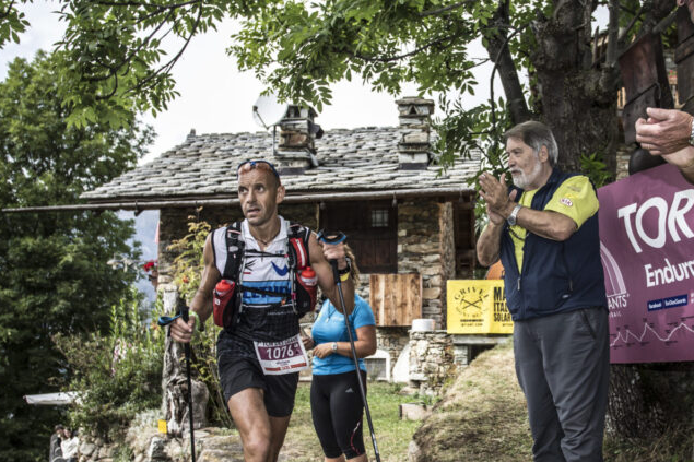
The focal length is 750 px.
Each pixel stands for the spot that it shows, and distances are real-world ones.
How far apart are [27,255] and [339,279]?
20.9m

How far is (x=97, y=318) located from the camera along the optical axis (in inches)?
896

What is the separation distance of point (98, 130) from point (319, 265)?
23.5m

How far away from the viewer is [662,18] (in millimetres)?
4942

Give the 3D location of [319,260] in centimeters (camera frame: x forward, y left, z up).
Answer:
(397, 14, -16)

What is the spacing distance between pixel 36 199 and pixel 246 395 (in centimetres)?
2157

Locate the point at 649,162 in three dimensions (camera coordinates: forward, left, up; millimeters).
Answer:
(4032, -1684, 386)

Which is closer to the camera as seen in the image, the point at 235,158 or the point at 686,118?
the point at 686,118

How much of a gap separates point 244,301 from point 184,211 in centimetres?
1361

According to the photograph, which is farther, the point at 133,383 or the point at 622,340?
the point at 133,383

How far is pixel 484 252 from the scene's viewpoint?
3842mm

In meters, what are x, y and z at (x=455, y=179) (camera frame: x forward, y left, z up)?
(14.92, -2.18, 1.03)

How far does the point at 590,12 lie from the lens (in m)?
4.99

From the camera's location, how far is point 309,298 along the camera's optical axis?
3.95 m

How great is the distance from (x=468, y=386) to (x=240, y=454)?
2600mm

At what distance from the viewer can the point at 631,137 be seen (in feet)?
14.3

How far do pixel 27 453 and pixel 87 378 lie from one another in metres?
10.3

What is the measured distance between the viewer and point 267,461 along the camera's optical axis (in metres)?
3.51

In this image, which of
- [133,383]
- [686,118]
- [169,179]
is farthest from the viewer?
[169,179]

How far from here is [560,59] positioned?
187 inches

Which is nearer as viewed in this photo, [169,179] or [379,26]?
[379,26]

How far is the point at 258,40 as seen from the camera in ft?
24.2

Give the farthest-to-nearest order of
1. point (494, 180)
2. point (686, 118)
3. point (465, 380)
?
point (465, 380) → point (494, 180) → point (686, 118)
